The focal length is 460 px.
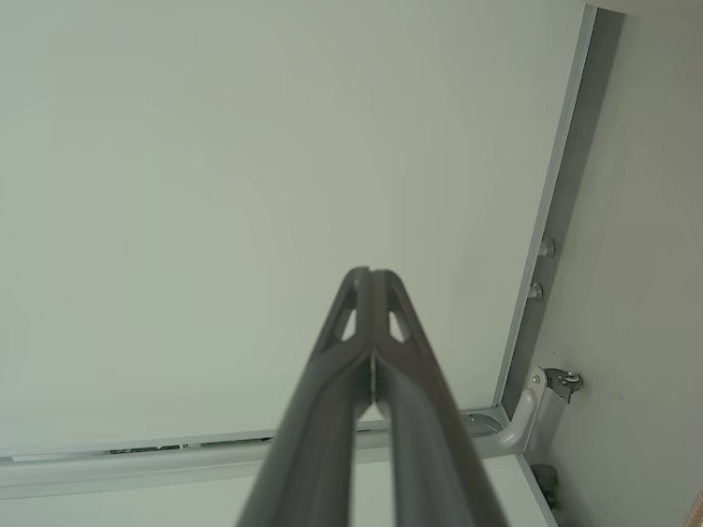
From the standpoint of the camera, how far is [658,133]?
609 millimetres

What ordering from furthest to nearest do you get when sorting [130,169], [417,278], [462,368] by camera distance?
[462,368] → [417,278] → [130,169]

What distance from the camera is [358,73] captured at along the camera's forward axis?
644mm

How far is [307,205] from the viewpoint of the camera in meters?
0.747

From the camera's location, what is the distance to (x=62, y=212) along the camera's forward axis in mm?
703

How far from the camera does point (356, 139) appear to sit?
2.280 feet

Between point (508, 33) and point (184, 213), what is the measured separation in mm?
555

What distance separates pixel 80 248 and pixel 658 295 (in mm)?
872

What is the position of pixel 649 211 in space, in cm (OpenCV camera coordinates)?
(42.1, -7.4, 63.7)

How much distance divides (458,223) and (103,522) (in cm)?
78.8

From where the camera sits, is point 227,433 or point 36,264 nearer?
point 36,264

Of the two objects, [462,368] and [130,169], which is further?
[462,368]

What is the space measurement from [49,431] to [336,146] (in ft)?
2.761

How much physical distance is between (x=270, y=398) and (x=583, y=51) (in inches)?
32.80

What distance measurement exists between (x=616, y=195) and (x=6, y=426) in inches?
48.13

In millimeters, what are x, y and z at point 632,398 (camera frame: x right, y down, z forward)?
(428, 205, 698)

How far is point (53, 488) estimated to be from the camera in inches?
32.94

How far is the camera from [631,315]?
27.14 inches

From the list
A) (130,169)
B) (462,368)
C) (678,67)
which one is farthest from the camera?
(462,368)

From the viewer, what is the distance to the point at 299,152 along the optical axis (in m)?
0.700

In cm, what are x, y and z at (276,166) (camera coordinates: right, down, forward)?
(-11.5, -15.1, 70.8)

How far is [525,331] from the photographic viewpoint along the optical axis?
101.0cm

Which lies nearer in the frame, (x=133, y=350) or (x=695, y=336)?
(x=695, y=336)
